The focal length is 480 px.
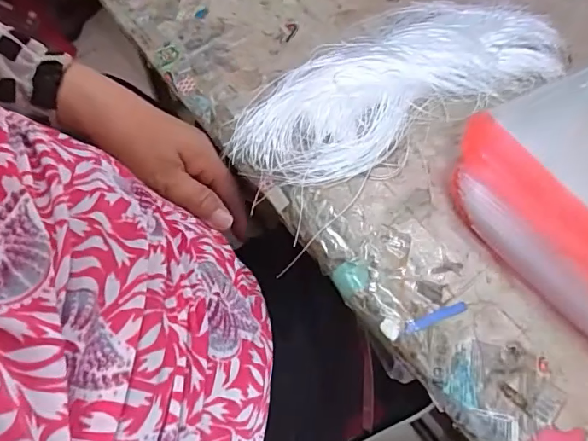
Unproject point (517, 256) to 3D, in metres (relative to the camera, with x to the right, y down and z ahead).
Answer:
(0.128, 0.020, 0.273)

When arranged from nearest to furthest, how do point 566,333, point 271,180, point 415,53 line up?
point 566,333 → point 271,180 → point 415,53

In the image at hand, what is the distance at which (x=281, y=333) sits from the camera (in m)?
0.407

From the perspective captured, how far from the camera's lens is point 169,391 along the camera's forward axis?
0.207m

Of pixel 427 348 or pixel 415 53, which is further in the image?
pixel 415 53

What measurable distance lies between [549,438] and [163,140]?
27.5 cm

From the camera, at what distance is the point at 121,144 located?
12.15 inches

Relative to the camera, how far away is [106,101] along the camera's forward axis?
0.305 m

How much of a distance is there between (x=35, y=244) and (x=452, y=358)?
0.662 ft

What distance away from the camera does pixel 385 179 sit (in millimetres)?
323

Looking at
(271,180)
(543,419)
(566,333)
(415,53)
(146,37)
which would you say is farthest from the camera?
(146,37)

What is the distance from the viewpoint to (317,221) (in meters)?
0.305

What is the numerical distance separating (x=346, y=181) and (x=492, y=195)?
9.3 centimetres

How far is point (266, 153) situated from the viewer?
33.7 cm

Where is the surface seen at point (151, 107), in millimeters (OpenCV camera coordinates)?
(-96, -76, 323)

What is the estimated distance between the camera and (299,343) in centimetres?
41.3

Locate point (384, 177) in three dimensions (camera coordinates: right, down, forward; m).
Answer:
(0.061, -0.029, 0.324)

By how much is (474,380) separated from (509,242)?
8.3 centimetres

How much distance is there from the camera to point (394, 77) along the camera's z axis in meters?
0.361

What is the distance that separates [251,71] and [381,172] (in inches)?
5.83

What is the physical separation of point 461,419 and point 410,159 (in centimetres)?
16.9

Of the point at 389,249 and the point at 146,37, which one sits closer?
the point at 389,249

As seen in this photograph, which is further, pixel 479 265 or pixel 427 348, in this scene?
pixel 479 265
